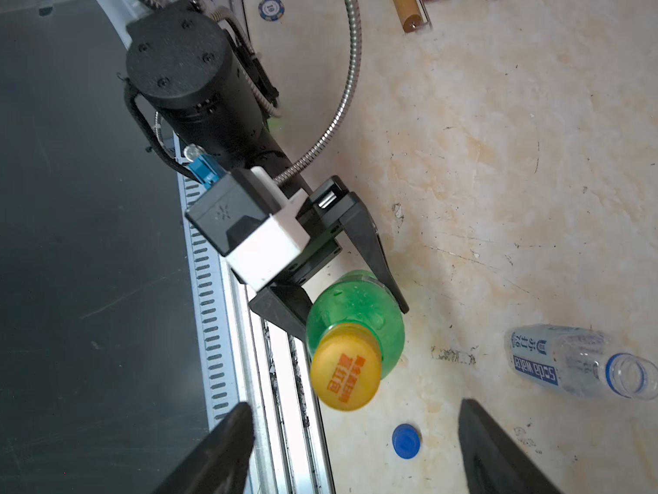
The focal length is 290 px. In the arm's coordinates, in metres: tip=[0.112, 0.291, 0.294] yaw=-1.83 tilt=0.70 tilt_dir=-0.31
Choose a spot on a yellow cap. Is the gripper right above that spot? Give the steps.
Yellow cap: pixel (346, 372)
Where the gripper would land: (355, 394)
Gap right in the picture ≈ -0.004 m
Gap up in the picture ≈ 0.010 m
Picture right, in the arm's axes = (cos(yaw), sin(yaw)) = (cos(-1.83), sin(-1.83)) = (-0.256, -0.967)
Picture up, in the arm's axes = (-sin(yaw), cos(yaw)) = (0.967, -0.256)
Move = gap right × picture right + gap up × picture up = -0.004 × (-0.256, -0.967) + 0.010 × (0.967, -0.256) = (0.011, 0.001) m
Goal = tip + move = (0.112, 0.291) + (0.011, 0.001) = (0.123, 0.292) m
Length of the move = √(0.011² + 0.001²) = 0.011 m
Lined up (within 0.02 m)? 0.011 < 0.02, so yes
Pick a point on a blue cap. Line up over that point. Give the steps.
Blue cap: pixel (405, 441)
Where the gripper would land: (355, 394)
Gap right in the picture ≈ 0.066 m
Gap up in the picture ≈ -0.090 m
Picture right, in the arm's axes = (cos(yaw), sin(yaw)) = (cos(-1.83), sin(-1.83)) = (-0.256, -0.967)
Picture up, in the arm's axes = (-sin(yaw), cos(yaw)) = (0.967, -0.256)
Move = gap right × picture right + gap up × picture up = 0.066 × (-0.256, -0.967) + (-0.090) × (0.967, -0.256) = (-0.104, -0.041) m
Goal = tip + move = (0.112, 0.291) + (-0.104, -0.041) = (0.008, 0.250) m
Length of the move = √((-0.104)² + (-0.041)²) = 0.112 m
Lined up already (within 0.02 m)? 0.112 ≥ 0.02, so no
